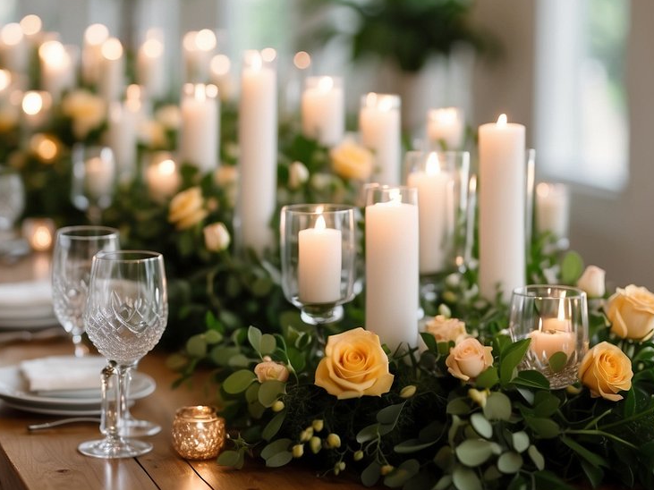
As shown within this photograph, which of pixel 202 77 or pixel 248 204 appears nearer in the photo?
pixel 248 204

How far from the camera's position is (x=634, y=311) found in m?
1.49

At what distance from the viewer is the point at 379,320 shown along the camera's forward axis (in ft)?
4.98

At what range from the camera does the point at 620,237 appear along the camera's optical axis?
5.17 m

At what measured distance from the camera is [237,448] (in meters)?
1.47

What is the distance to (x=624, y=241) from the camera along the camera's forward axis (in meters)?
5.15

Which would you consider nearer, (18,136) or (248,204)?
(248,204)

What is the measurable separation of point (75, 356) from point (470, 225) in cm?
64

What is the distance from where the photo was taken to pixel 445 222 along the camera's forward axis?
5.90ft

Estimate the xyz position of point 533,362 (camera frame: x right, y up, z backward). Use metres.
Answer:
(0.23, -0.13, -1.41)

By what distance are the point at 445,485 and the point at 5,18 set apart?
1229 cm

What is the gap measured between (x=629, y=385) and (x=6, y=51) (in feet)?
13.3

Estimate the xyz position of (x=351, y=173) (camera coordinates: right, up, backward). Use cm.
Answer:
(4, 12, -214)

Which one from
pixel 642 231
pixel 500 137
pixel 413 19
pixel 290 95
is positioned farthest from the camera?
pixel 413 19

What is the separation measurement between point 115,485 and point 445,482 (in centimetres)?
37

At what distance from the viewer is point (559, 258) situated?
227 cm

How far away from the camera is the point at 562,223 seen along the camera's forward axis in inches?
89.3

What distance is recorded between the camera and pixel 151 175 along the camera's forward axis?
234cm

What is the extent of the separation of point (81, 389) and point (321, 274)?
0.39 metres

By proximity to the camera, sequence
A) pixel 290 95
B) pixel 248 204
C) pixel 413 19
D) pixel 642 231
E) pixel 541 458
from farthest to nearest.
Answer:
pixel 413 19 > pixel 642 231 > pixel 290 95 > pixel 248 204 > pixel 541 458

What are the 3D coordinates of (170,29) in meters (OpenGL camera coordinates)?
(-1.52, 2.10, -11.86)

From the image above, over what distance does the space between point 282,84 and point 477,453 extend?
14.3 feet

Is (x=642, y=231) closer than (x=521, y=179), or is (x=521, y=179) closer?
(x=521, y=179)
